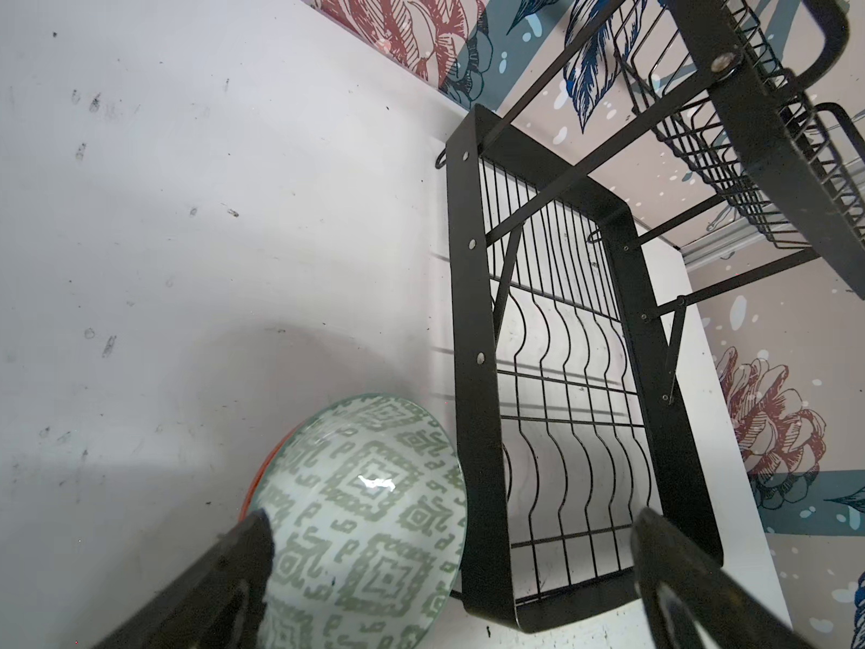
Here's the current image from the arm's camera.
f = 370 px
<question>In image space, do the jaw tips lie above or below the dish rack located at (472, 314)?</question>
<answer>below</answer>
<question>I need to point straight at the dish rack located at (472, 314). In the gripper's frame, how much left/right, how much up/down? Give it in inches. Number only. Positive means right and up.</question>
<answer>0.8, -1.6</answer>
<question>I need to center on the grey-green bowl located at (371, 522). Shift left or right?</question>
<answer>left</answer>
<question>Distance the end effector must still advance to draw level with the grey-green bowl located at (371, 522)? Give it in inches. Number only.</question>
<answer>3.4</answer>
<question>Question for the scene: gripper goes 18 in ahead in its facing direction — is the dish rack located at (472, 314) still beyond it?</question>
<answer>nope</answer>
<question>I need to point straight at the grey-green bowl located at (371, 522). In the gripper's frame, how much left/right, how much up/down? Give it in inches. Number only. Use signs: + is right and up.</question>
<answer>-1.8, -4.6</answer>
